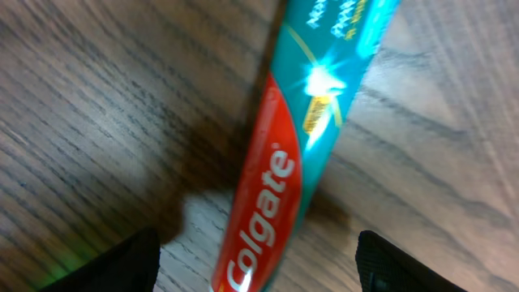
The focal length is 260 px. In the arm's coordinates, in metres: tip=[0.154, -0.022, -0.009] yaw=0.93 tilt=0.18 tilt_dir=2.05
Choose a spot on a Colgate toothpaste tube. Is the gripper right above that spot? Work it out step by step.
Colgate toothpaste tube: at (332, 28)
Spot straight below the gripper: (257, 240)
Offset right in the image ≈ 0.019 m
Offset up in the image ≈ 0.070 m
Image right, in the arm's axes = (cos(yaw), sin(yaw)) = (cos(0.93), sin(0.93)) = (0.598, 0.802)
Image up, in the arm's axes = (-sin(yaw), cos(yaw)) = (-0.802, 0.598)
Move = offset right · image right + offset up · image up = 0.019 · (0.598, 0.802) + 0.070 · (-0.802, 0.598) = (-0.045, 0.057) m
Target = tip + move = (0.154, -0.022) + (-0.045, 0.057) = (0.109, 0.035) m
Distance to move = √((-0.045)² + 0.057²) = 0.073 m
Lined up (within 0.02 m)? 0.073 ≥ 0.02, so no
